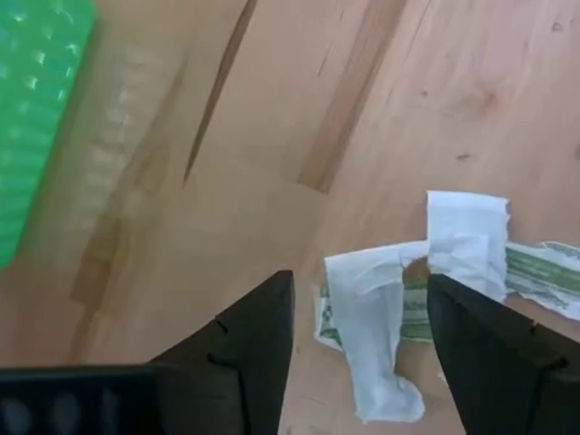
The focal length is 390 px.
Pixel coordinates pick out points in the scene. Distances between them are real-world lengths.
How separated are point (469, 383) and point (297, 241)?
6.4 centimetres

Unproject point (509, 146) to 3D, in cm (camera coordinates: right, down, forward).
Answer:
(6.7, -2.2, 11.4)

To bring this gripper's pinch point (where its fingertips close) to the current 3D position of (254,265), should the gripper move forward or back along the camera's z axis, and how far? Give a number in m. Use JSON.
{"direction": "forward", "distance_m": 0.018}

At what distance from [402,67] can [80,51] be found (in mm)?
99

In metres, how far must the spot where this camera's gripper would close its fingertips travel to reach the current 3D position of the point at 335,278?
0.01

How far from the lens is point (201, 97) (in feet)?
0.42

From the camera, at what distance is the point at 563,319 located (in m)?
0.11

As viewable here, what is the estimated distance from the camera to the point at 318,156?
0.402ft

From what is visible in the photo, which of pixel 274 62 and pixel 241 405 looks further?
pixel 274 62

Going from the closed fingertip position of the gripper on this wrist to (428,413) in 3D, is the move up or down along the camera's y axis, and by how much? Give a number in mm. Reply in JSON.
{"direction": "down", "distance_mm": 42}

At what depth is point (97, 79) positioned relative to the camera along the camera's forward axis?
5.19 inches

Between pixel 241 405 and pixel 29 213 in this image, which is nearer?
pixel 241 405

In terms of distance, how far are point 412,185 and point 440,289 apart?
0.124 ft

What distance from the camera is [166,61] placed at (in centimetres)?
12.8

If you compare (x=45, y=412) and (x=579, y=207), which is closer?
(x=45, y=412)

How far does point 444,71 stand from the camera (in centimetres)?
11.6

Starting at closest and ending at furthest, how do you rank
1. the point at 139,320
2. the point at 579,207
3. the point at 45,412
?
the point at 45,412 → the point at 579,207 → the point at 139,320

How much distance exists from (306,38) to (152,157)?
0.06 metres

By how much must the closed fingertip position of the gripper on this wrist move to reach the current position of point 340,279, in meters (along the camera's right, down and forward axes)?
(-0.005, -0.001, 0.012)

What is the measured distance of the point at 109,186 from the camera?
13.2 cm

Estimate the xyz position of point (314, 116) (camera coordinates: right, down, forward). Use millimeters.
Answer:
(8, -31, 122)

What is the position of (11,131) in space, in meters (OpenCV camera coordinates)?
(-0.072, -0.022, 0.109)

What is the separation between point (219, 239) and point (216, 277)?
0.01 metres

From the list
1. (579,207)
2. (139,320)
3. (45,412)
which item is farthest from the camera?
(139,320)

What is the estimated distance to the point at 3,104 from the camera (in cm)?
10.2

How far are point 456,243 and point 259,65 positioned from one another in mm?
82

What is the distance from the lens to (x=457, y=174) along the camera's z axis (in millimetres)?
116
